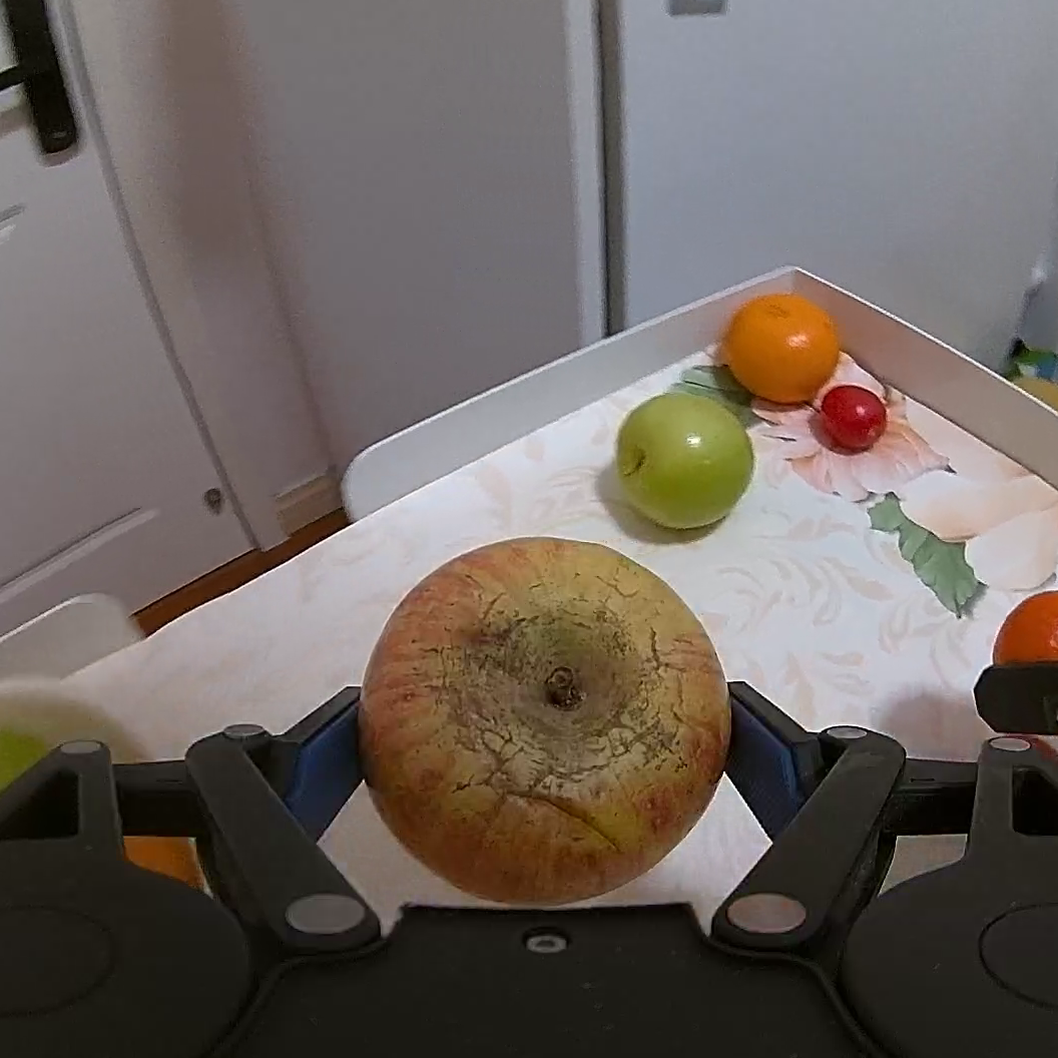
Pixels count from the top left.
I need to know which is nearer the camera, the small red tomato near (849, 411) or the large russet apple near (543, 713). the large russet apple
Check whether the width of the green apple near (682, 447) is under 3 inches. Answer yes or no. yes
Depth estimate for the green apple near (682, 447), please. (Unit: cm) Looks like 27.2 centimeters.
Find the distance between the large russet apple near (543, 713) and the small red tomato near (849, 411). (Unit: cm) It comes to 26.0 centimeters.
